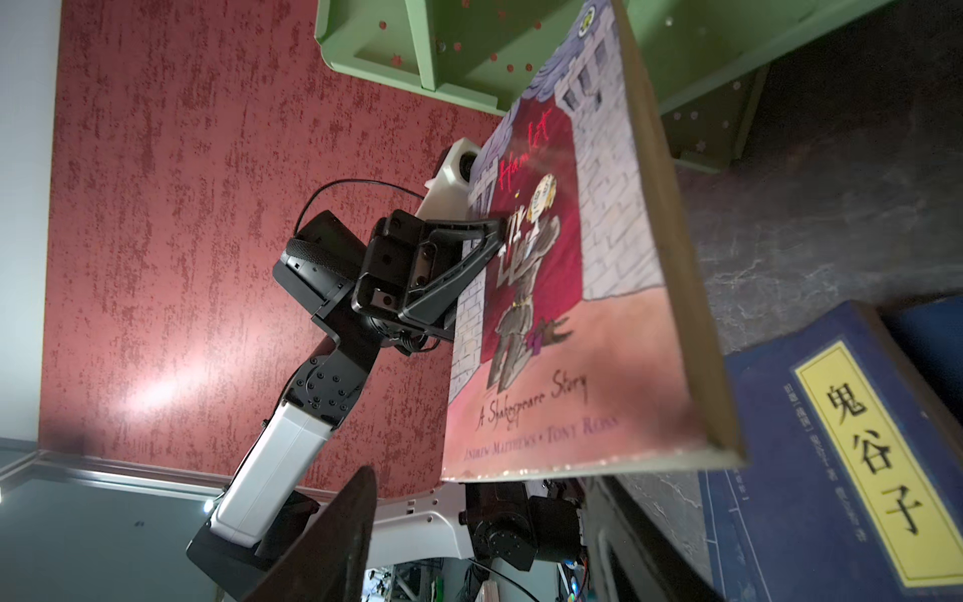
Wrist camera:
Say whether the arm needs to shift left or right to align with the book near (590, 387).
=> right
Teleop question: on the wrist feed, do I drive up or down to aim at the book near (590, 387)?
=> up
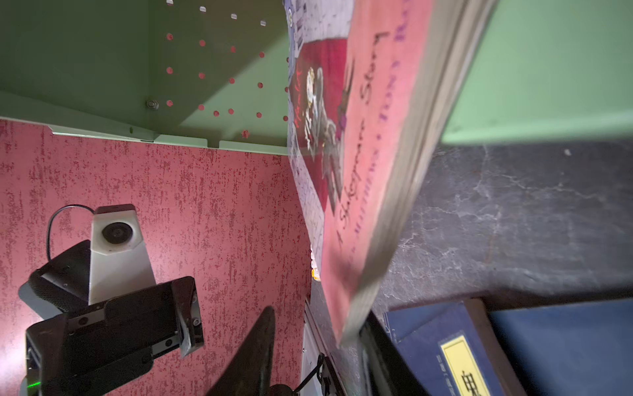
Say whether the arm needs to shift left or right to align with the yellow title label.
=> right
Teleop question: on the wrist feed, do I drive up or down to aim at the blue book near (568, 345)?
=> down
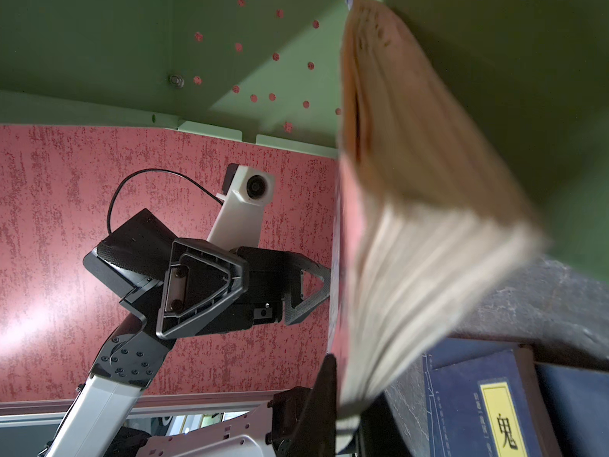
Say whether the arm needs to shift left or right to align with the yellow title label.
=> right
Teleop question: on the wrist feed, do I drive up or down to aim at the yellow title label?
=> down
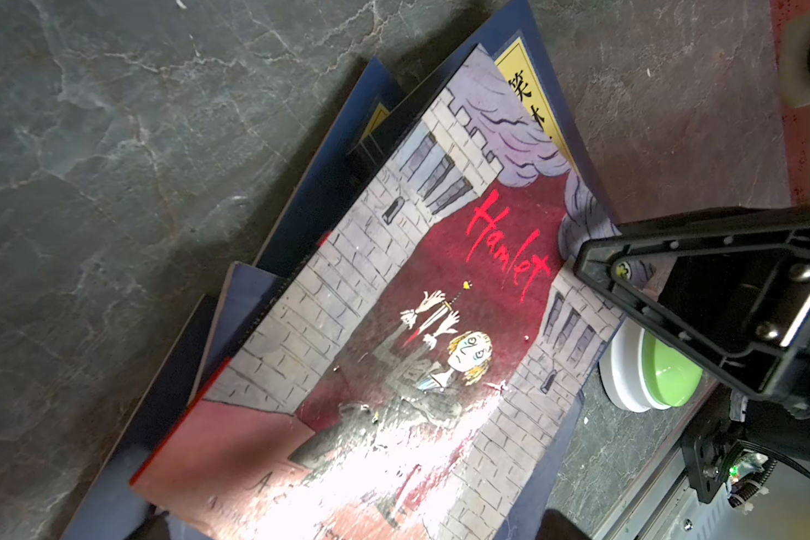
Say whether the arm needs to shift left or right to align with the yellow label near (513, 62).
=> right
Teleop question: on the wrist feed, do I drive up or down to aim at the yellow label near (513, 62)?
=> up
